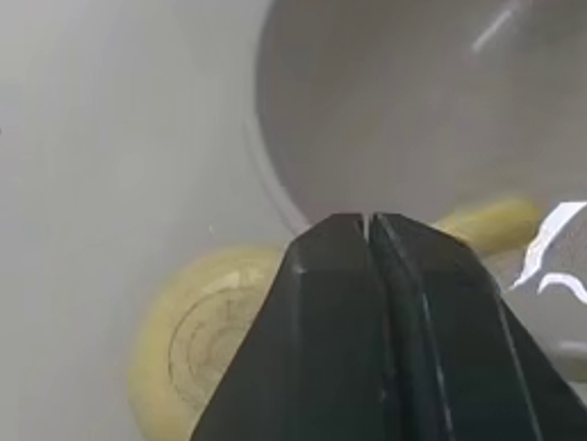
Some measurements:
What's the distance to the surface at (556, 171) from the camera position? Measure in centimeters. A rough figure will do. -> Approx. 17 cm
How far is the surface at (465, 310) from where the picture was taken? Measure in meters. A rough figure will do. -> Approx. 0.07 m
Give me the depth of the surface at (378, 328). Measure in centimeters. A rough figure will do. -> Approx. 7 cm
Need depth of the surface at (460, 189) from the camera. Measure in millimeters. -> Approx. 173 mm
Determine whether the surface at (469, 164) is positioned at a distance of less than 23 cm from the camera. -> Yes
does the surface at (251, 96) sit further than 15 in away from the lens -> No
